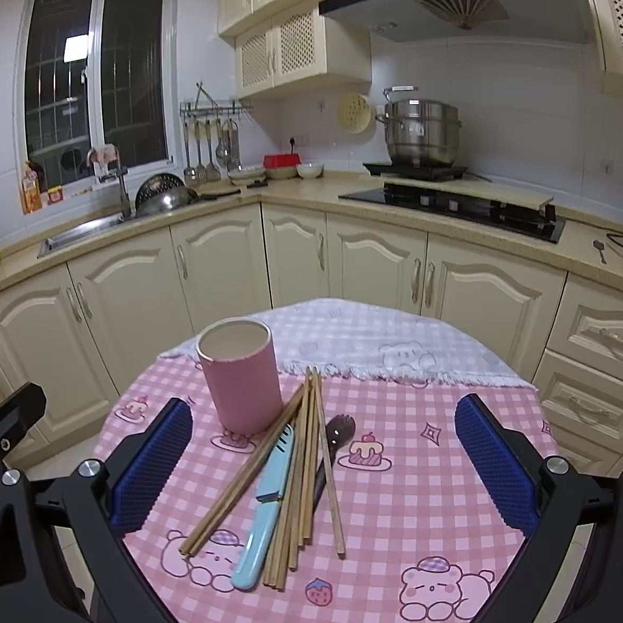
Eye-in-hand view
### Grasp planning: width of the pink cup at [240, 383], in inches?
3.0 in, roughly.

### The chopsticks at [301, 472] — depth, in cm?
Roughly 29.1 cm from the viewpoint.

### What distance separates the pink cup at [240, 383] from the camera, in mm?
Close to 309 mm.

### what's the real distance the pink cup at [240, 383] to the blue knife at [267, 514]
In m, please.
Somewhere around 0.132 m.

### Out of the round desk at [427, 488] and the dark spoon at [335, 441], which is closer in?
The round desk is the nearer one.

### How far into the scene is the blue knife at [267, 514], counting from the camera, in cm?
About 24.9 cm.

